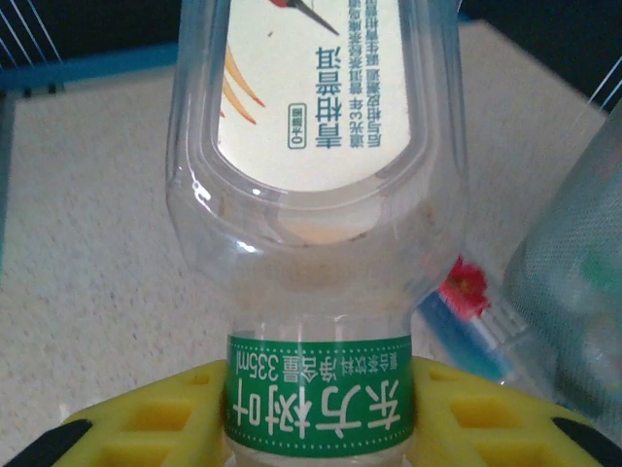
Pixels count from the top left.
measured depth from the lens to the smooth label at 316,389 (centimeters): 6
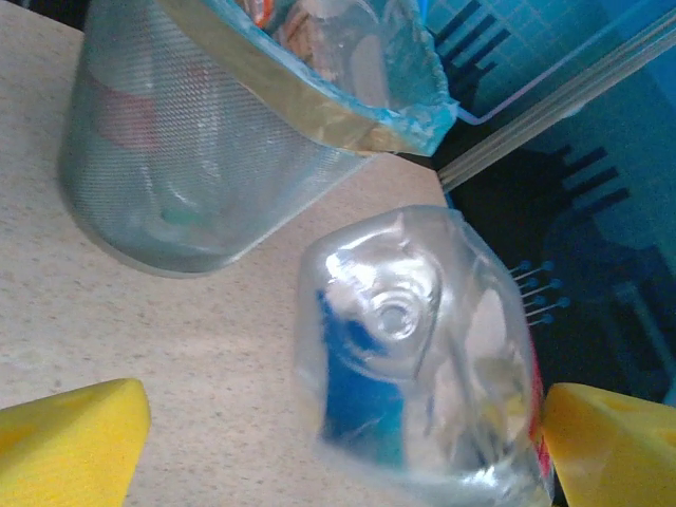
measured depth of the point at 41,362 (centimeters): 32
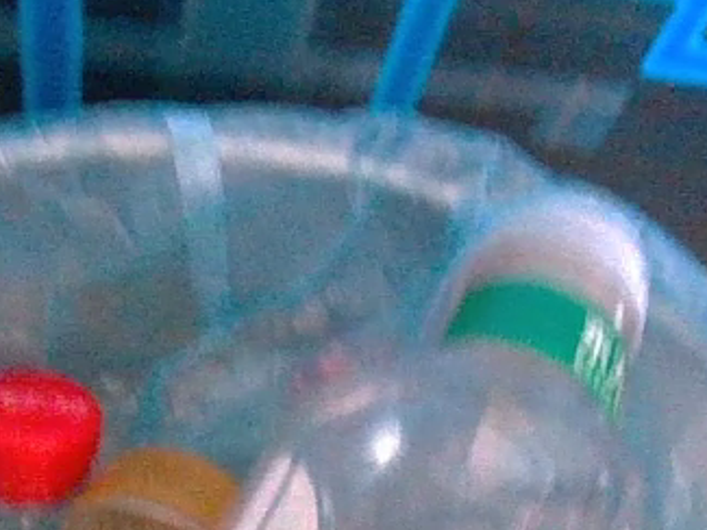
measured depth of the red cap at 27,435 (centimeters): 19
